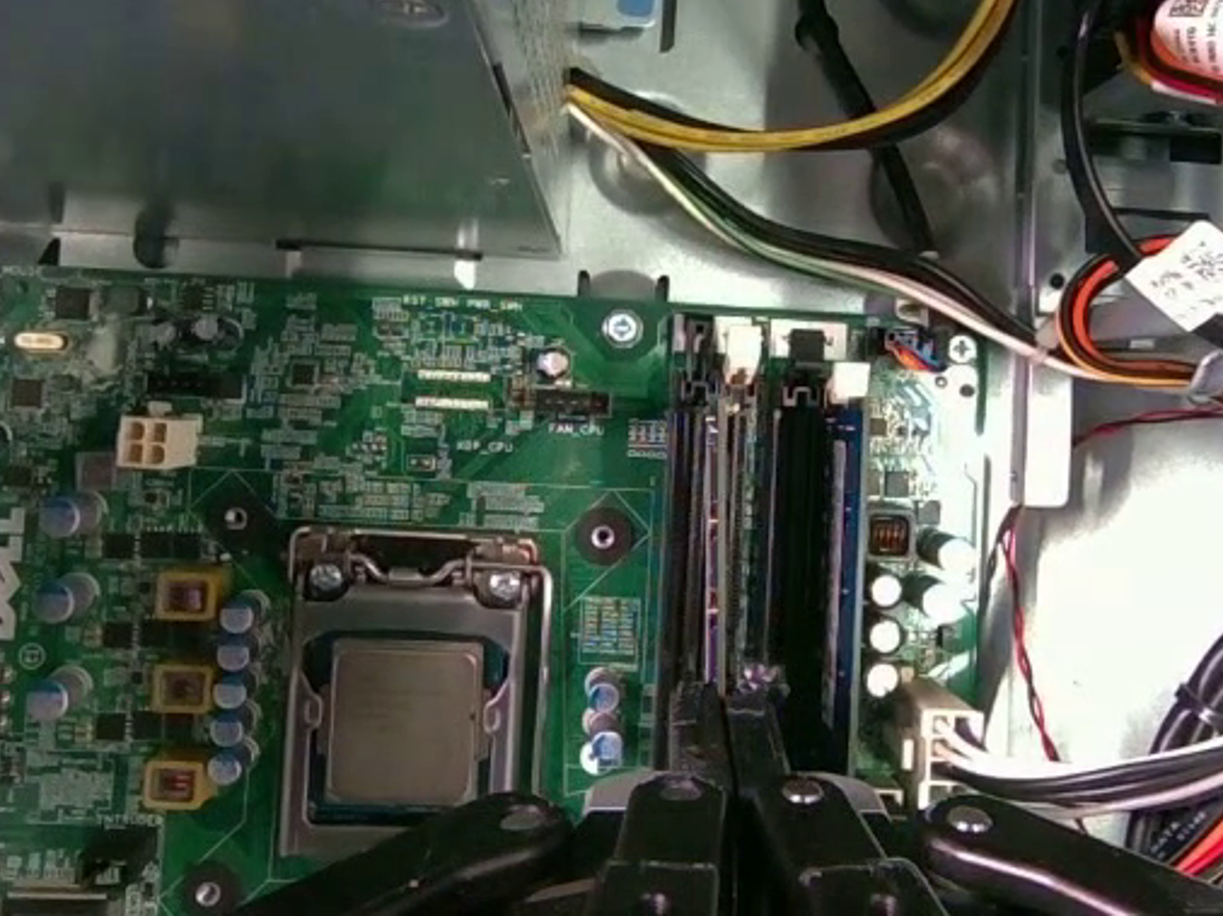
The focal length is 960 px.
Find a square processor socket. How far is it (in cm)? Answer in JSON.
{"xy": [407, 697], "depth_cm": 19.0}
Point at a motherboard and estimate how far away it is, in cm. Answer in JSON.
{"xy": [283, 566], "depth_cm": 19.5}
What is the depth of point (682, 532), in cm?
19.4
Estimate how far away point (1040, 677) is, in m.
0.21
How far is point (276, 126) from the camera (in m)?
0.11
